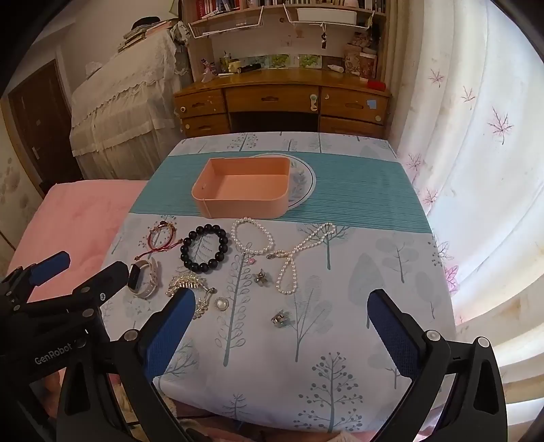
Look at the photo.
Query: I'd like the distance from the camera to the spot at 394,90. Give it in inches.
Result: Approx. 27.7in
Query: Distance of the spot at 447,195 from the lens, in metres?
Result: Approx. 0.369m
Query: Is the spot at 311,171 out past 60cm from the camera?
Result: No
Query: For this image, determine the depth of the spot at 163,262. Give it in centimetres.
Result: Approx. 32.3cm
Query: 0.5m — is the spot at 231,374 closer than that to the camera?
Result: Yes
